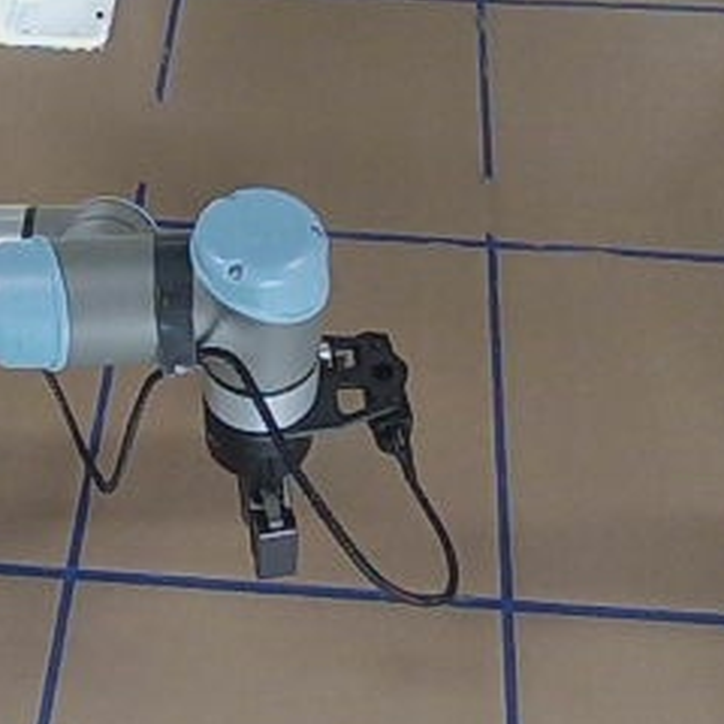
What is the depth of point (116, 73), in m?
1.39
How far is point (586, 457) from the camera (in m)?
1.09
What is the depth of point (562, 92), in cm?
137.3
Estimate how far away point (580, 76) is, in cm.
139.1
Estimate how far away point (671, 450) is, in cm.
109.6
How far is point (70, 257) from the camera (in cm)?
61.9
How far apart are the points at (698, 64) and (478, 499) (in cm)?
67.6
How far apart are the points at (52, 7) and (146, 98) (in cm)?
19.8
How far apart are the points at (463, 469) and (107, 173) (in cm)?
53.2
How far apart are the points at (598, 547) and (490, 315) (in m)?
0.27
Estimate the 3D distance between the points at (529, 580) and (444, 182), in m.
0.47
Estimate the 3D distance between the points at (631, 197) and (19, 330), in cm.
87.2
